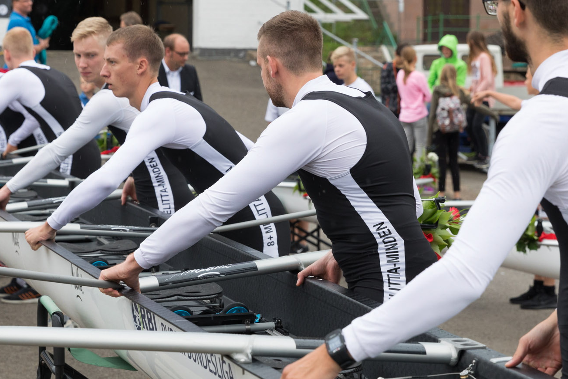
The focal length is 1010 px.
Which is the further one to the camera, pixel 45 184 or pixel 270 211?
pixel 45 184

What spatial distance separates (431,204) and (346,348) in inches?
106

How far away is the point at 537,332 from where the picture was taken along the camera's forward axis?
280cm

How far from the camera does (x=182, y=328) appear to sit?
132 inches

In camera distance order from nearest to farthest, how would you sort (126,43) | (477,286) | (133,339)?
(477,286)
(133,339)
(126,43)

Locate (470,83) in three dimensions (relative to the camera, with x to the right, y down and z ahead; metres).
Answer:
(2.51, -1.43, 13.90)

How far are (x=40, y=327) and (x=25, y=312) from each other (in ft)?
17.0

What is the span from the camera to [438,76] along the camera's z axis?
1391 centimetres

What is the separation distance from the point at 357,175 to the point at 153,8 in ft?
89.1

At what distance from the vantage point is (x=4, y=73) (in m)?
8.44

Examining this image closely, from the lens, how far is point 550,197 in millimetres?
2349

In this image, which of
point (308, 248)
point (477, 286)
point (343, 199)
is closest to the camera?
point (477, 286)

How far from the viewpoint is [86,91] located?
6.44 metres

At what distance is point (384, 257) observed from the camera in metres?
3.60

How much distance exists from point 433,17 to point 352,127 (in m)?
34.6

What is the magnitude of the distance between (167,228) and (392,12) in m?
35.1

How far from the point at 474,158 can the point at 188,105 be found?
1175cm

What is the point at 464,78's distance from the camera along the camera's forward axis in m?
13.8

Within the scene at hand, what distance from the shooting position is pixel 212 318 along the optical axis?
3936 millimetres

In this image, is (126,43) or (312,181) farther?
(126,43)

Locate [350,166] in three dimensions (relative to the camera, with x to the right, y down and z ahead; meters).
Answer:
(0.23, -0.08, 3.46)

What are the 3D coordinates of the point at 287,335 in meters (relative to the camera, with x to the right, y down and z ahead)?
(0.01, 0.57, 3.95)
